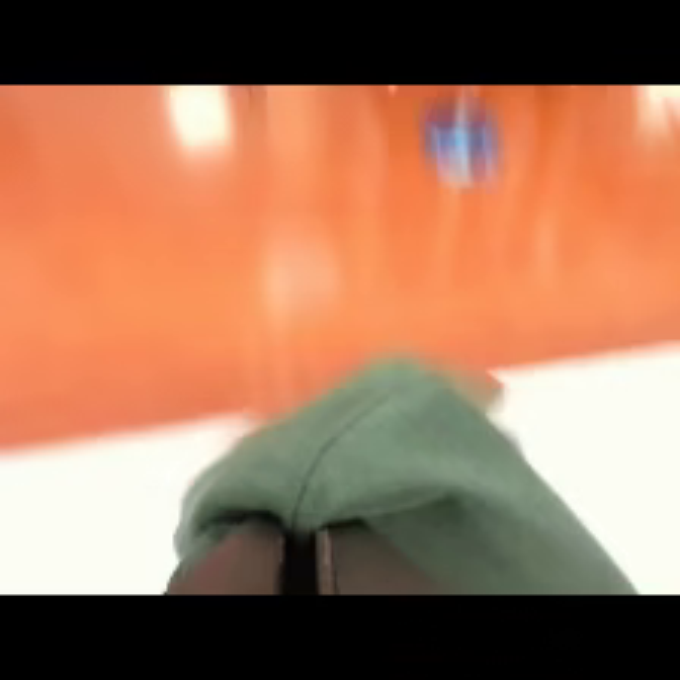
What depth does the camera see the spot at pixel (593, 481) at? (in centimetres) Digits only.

56.3

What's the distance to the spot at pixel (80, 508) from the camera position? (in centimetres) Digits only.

53.7

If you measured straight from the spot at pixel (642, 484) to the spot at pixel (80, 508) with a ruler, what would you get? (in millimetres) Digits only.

447

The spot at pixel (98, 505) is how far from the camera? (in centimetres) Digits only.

53.9

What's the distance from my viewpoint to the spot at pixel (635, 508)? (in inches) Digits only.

21.7

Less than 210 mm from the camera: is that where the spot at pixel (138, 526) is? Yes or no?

No.

